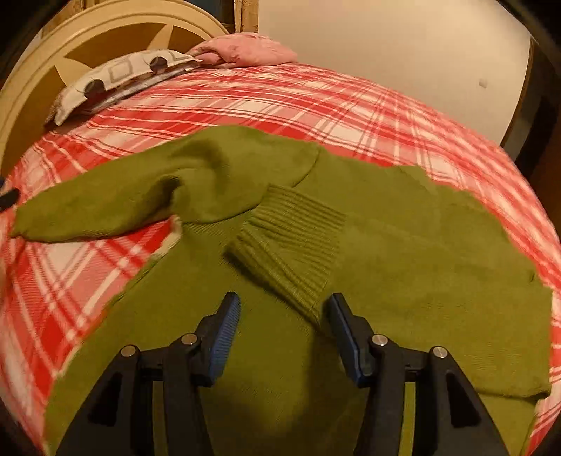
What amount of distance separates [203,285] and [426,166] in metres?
0.317

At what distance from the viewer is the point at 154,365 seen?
60 millimetres

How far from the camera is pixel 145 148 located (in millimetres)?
220

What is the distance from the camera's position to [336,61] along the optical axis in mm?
1227

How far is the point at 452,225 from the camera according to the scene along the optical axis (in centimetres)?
16.7

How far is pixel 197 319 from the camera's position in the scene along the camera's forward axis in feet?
0.338

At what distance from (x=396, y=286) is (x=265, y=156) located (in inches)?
6.14

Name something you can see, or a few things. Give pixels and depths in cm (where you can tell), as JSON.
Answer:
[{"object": "rounded cream headboard", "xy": [53, 46]}, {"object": "pink pillow", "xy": [245, 48]}, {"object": "patterned pillow", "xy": [122, 73]}, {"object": "olive green sweater", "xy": [420, 246], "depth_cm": 14.7}, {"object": "ribbed cuff", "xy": [294, 238], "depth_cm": 13.8}]

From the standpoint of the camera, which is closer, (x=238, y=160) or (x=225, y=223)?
(x=225, y=223)

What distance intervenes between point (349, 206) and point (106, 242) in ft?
0.656

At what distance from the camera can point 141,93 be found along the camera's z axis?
0.442 meters

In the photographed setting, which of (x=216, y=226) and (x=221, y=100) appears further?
(x=221, y=100)

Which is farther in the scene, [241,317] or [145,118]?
[145,118]

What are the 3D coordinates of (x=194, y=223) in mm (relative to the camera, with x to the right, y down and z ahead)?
(-58, -12, 133)

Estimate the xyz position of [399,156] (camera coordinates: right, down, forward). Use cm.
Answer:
(16.5, -12.0, 25.8)

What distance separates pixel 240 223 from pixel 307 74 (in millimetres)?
774

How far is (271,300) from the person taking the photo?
0.379 feet

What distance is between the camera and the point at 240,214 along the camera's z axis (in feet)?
0.495
